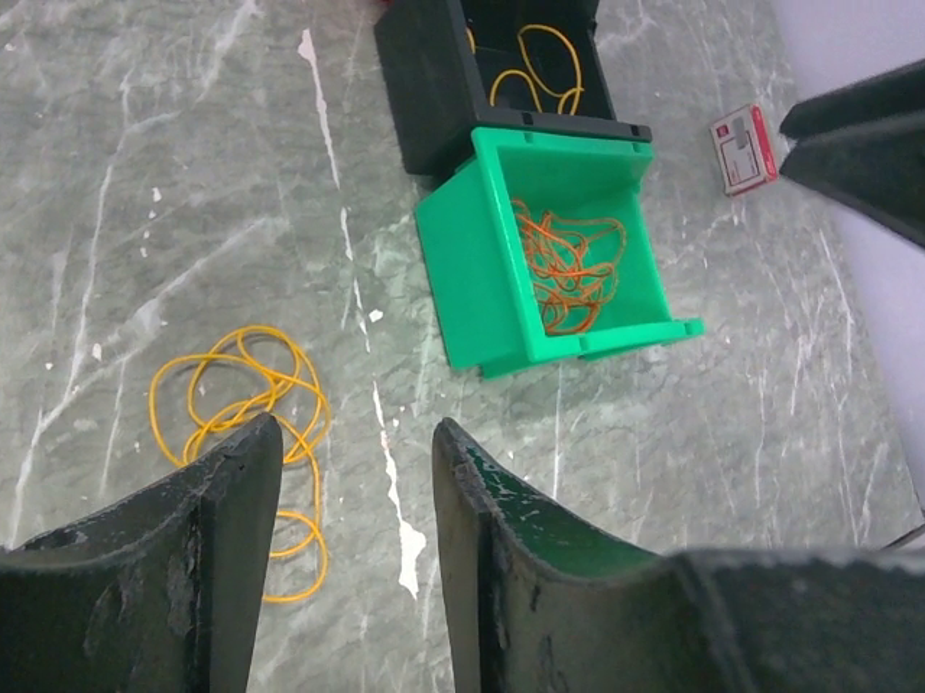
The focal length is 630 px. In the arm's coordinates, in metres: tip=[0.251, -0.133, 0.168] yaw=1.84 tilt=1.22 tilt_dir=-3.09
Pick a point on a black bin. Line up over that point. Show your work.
Black bin: pixel (448, 42)
Spot straight below the gripper: (189, 471)
Gap right in the image ≈ 0.093 m
Gap up in the image ≈ 0.217 m
Image right, in the arm's axes = (cos(yaw), sin(yaw)) = (cos(1.84), sin(1.84)) = (-0.266, 0.964)
Image up, in the arm's axes = (-sin(yaw), cos(yaw)) = (-0.964, -0.266)
Move = gap right · image right + gap up · image up = 0.093 · (-0.266, 0.964) + 0.217 · (-0.964, -0.266) = (-0.234, 0.032) m
Goal = tip + move = (0.251, -0.133) + (-0.234, 0.032) = (0.017, -0.101) m
Length of the move = √((-0.234)² + 0.032²) = 0.236 m
Already lined up (within 0.02 m)? 0.236 ≥ 0.02, so no
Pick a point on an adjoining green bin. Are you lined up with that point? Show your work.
Adjoining green bin: pixel (573, 173)
Spot straight below the gripper: (189, 471)
Gap right in the image ≈ 0.195 m
Gap up in the image ≈ 0.181 m
Image right, in the arm's axes = (cos(yaw), sin(yaw)) = (cos(1.84), sin(1.84)) = (-0.266, 0.964)
Image up, in the arm's axes = (-sin(yaw), cos(yaw)) = (-0.964, -0.266)
Move = gap right · image right + gap up · image up = 0.195 · (-0.266, 0.964) + 0.181 · (-0.964, -0.266) = (-0.226, 0.140) m
Goal = tip + move = (0.251, -0.133) + (-0.226, 0.140) = (0.025, 0.007) m
Length of the move = √((-0.226)² + 0.140²) = 0.266 m
Lined up (within 0.02 m)? 0.266 ≥ 0.02, so no
